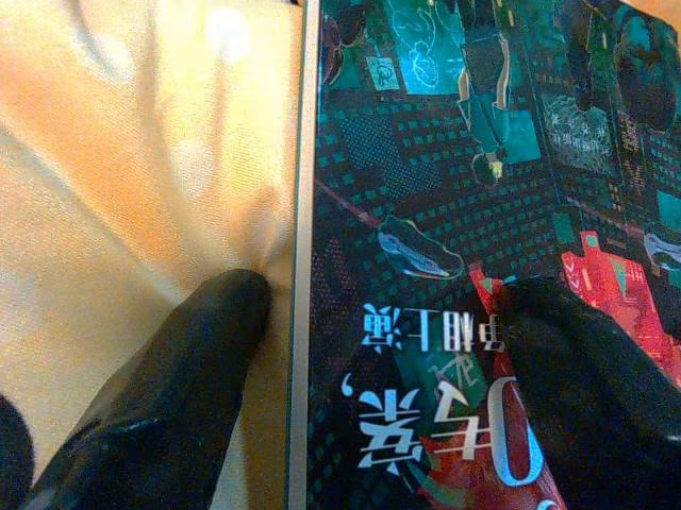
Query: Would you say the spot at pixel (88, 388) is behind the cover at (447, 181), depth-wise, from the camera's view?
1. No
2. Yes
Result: 1
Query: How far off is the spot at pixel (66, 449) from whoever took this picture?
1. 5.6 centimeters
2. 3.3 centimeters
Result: 1
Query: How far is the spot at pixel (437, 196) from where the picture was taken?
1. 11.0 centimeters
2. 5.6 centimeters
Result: 1
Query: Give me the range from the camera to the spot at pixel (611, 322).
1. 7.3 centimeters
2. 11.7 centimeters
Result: 1
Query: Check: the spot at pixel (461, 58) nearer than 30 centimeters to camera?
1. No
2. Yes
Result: 2
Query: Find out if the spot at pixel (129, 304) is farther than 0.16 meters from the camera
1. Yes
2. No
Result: 2
